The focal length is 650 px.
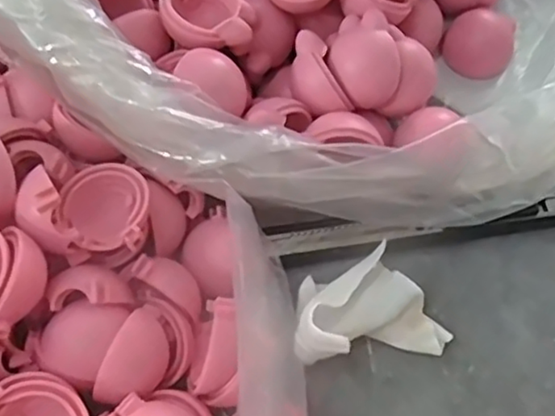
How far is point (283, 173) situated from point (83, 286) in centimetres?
7.1

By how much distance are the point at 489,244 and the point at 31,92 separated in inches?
6.88

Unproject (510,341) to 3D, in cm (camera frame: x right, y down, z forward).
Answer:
(8.2, 4.7, 22.5)

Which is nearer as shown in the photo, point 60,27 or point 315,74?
point 60,27

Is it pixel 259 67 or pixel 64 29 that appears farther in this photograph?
pixel 259 67

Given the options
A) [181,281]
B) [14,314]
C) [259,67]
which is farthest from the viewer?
[259,67]

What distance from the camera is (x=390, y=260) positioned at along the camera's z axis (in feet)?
0.755

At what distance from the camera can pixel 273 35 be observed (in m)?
0.244

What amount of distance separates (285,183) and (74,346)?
0.268 feet

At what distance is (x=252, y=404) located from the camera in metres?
0.192

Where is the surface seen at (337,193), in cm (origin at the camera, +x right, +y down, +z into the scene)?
(2.0, -0.5, 21.7)

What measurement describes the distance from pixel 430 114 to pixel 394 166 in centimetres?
3.2

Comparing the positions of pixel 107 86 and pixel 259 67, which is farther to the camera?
pixel 259 67

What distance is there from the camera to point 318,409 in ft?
0.708

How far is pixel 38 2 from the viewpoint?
0.201 m

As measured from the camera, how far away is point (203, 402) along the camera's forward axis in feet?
0.662

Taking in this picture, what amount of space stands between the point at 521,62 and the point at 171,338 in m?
0.187

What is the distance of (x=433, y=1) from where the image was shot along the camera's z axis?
0.268 m

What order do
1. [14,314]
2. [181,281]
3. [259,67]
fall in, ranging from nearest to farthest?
[14,314], [181,281], [259,67]

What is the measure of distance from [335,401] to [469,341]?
51mm

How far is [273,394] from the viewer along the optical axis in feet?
0.646

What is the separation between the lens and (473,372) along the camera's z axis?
22.1cm

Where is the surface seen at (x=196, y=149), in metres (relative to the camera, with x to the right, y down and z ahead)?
(-0.025, -0.018, 0.203)
